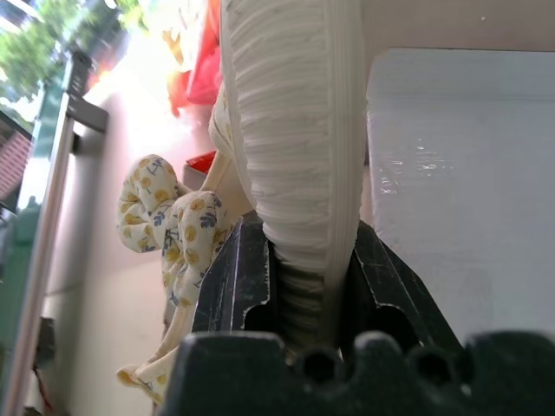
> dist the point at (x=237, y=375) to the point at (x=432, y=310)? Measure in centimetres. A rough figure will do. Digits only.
4
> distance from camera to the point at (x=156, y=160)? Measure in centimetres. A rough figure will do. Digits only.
18
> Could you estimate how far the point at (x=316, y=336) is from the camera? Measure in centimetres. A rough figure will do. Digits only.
7
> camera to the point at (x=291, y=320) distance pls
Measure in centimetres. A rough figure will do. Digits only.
7
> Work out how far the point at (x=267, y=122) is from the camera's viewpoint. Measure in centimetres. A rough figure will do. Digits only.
6
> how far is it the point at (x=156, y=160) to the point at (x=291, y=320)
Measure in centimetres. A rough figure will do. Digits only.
13
